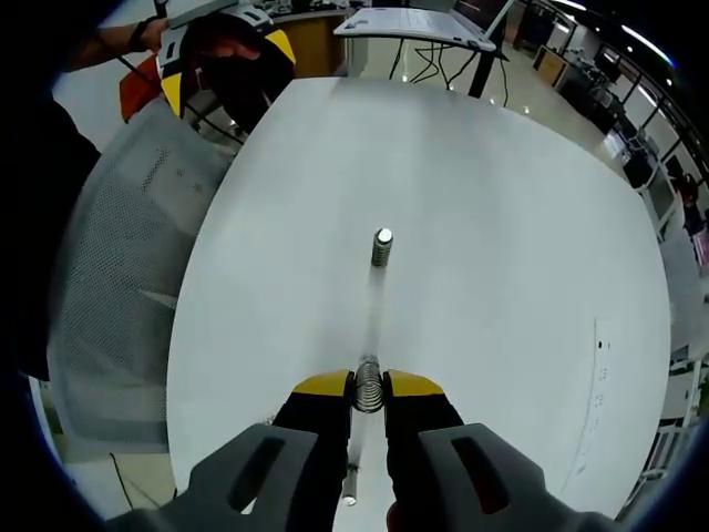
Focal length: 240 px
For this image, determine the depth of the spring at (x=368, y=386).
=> 10.7 cm
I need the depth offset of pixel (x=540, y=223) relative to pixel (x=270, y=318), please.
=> 4.3 cm
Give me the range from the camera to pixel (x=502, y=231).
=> 25.1 cm
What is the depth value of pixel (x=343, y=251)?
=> 23.9 cm
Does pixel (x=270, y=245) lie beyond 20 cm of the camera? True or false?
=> true
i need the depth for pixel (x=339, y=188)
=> 26.4 cm
